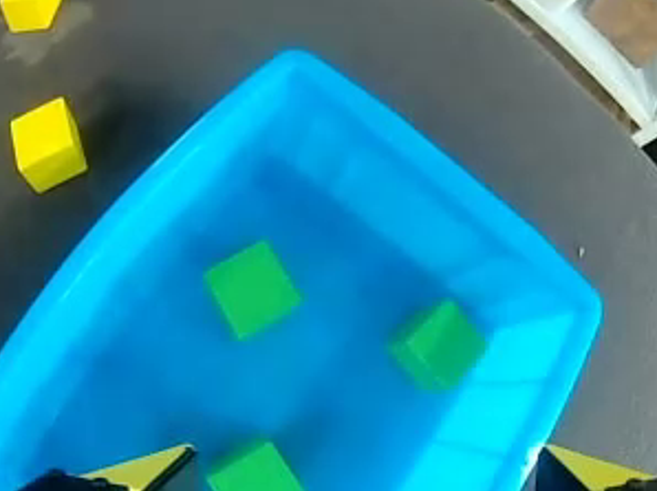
Prompt: How wide does the green cube @ (250, 285) measure? Tell me briefly.
Response: About 2.9 cm, judging by the image.

Prompt: How far off is the green cube @ (250, 285) from whoever took this picture? Tell me briefly.
Response: Estimated at 17.3 cm.

